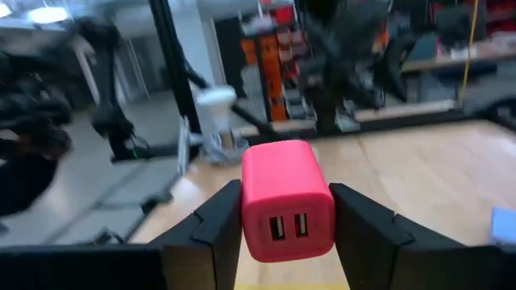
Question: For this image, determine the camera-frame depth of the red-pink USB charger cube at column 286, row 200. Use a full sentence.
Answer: The camera sees the red-pink USB charger cube at column 286, row 200 at a depth of 0.082 metres.

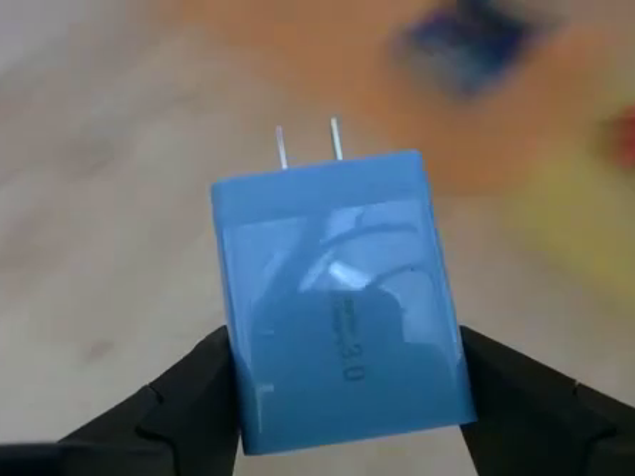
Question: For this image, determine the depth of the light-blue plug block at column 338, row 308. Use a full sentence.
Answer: The camera sees the light-blue plug block at column 338, row 308 at a depth of 0.090 metres.

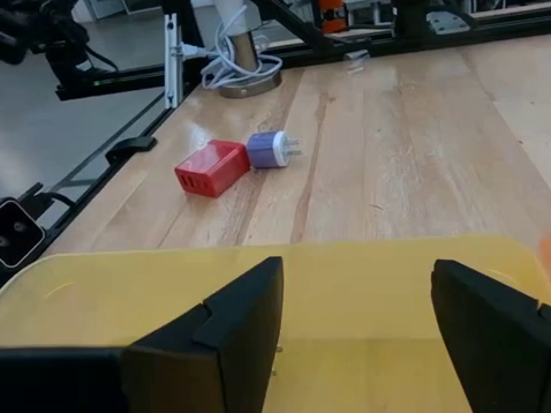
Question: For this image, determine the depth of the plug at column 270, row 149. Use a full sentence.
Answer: The camera sees the plug at column 270, row 149 at a depth of 0.349 metres.

